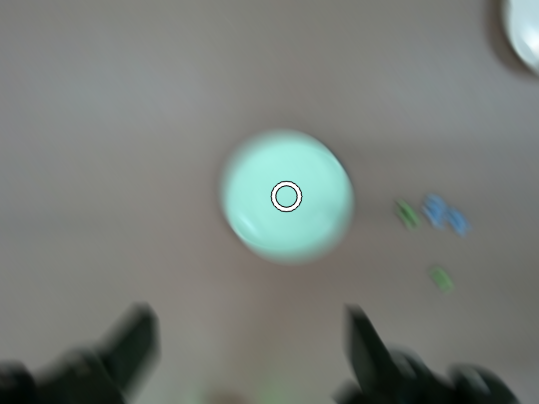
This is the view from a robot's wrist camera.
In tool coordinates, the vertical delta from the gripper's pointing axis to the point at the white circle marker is 4.4 cm up.
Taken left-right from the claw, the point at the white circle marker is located 3.4 cm right.
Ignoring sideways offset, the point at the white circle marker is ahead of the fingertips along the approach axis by 38.5 cm.
